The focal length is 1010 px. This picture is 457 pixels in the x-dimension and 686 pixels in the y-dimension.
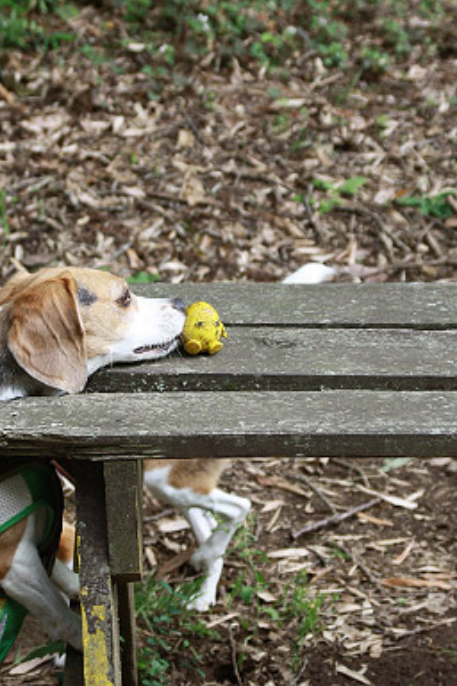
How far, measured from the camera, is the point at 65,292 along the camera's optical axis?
2897mm

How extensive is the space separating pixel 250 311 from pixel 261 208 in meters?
3.47

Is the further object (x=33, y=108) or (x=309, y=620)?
(x=33, y=108)

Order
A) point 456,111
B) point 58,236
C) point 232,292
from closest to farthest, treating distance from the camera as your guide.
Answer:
point 232,292
point 58,236
point 456,111

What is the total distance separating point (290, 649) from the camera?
13.3ft

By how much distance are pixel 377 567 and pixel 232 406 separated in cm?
215

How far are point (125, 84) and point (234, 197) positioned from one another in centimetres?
143

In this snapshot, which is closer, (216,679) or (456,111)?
(216,679)

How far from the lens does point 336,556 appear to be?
457 centimetres

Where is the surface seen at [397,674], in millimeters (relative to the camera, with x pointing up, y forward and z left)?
(-1274, 3874, -649)

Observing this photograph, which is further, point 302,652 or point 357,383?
point 302,652

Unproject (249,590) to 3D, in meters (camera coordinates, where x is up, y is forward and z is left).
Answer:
(-1.05, 4.29, -0.09)

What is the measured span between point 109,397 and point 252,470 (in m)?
2.52

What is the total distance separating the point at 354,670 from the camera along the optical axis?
390 centimetres

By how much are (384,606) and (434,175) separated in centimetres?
367

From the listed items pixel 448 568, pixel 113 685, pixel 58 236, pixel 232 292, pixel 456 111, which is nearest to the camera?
pixel 113 685

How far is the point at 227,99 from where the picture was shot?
7564mm

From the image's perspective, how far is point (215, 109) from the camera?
7431mm

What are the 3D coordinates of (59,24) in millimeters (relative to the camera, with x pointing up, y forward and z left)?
(2456, 7842, 1302)

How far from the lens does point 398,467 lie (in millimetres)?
5154

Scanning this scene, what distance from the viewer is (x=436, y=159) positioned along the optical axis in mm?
7198

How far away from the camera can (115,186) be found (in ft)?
22.0

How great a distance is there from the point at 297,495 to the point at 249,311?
1877 mm
